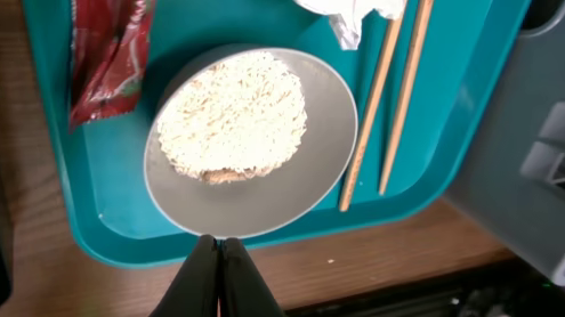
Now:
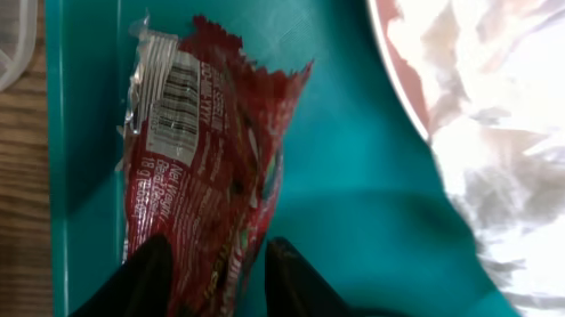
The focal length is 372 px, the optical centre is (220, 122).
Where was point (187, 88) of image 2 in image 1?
out of view
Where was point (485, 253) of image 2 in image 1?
out of view
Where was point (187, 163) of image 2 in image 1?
out of view
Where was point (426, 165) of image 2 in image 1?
out of view
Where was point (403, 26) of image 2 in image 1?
out of view
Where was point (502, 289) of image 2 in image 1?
out of view
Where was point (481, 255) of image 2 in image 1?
out of view
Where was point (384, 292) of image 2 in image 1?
[245, 32]
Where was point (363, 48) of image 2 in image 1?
out of view
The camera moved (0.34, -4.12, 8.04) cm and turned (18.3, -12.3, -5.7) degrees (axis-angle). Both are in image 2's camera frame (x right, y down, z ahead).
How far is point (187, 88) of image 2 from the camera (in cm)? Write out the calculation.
In image 1: out of view, so can't triangulate
Depth ≈ 10.8 cm
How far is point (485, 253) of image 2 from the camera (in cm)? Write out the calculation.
In image 1: out of view, so can't triangulate
Depth ≈ 8.6 cm
